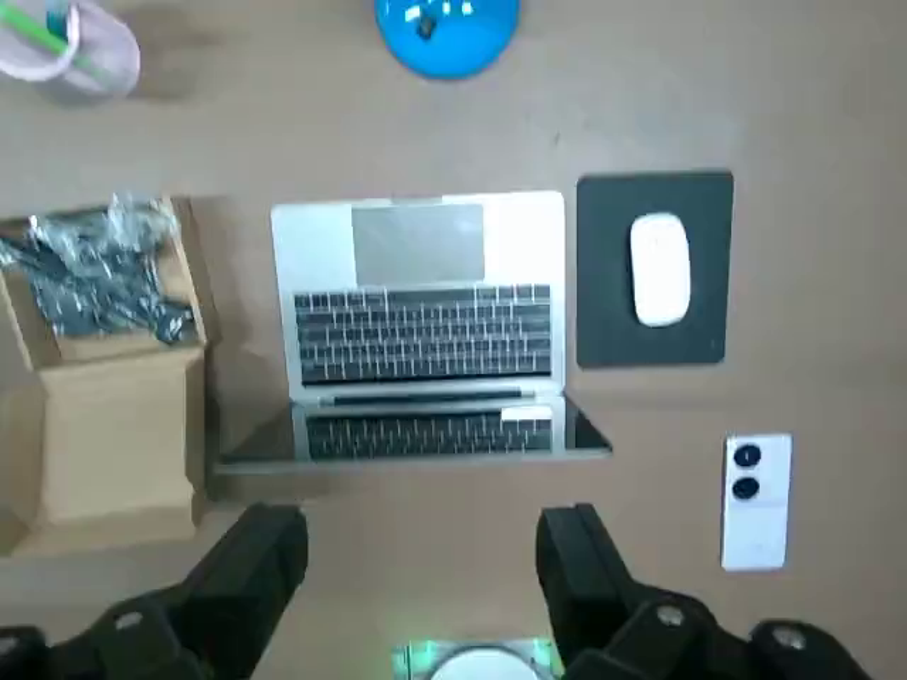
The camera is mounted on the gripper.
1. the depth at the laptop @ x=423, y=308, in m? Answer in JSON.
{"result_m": 0.59}
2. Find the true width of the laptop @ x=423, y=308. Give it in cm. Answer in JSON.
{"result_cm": 31}
